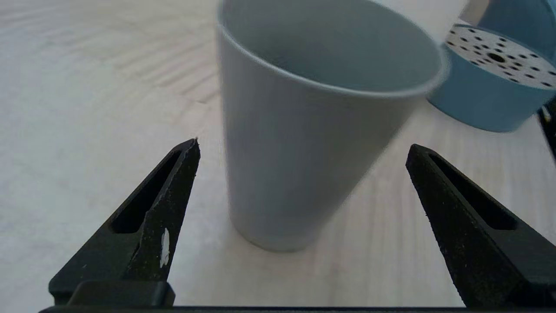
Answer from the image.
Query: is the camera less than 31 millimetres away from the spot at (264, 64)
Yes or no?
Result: No
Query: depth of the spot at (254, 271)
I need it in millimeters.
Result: 151
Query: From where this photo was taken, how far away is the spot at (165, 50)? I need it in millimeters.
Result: 284
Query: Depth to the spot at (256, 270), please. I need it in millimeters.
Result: 152
